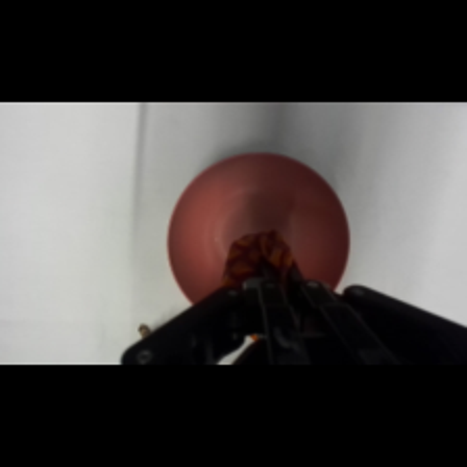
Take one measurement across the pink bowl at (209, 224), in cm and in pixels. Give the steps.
Physical size ≈ 16.9 cm
Edges: (170, 233), (344, 214)
Size in the image = sqrt((344 - 170)^2 + (233 - 214)^2) = 175 px
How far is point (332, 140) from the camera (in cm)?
28.1
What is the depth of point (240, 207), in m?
0.29
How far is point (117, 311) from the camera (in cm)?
31.9
